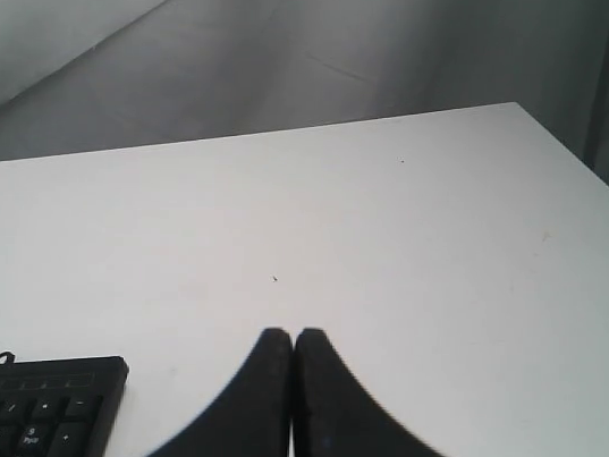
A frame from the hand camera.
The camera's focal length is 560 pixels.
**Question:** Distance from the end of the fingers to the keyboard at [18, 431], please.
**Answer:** About 23.0 cm straight-line.

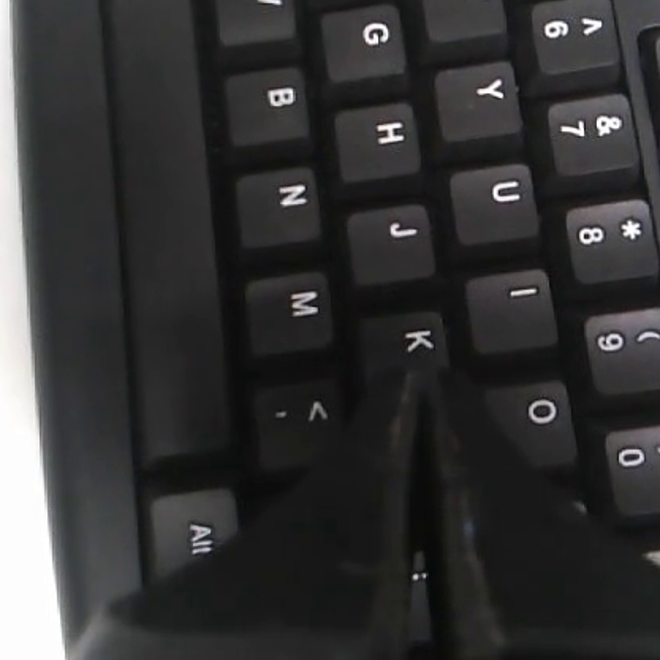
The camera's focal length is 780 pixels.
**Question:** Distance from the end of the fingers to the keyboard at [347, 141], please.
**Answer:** About 5.9 cm straight-line.

